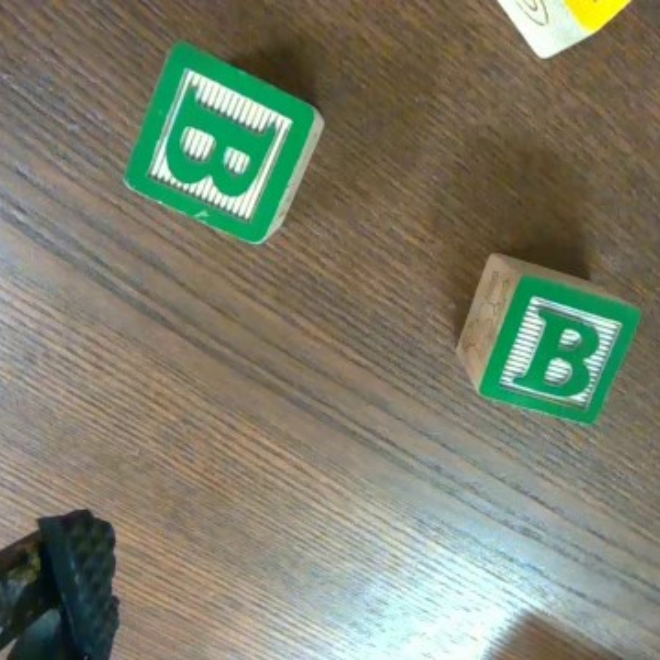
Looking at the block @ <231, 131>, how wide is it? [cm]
About 3.2 cm.
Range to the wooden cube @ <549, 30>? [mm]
About 131 mm.
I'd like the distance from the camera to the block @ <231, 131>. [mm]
About 117 mm.
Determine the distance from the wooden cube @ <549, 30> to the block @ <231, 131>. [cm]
About 7.2 cm.
